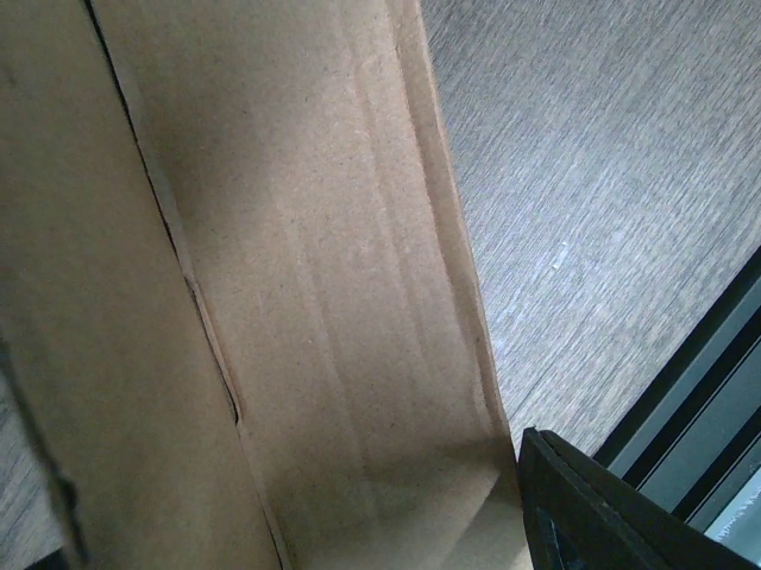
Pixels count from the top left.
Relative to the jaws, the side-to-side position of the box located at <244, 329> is 24 millimetres to the left.
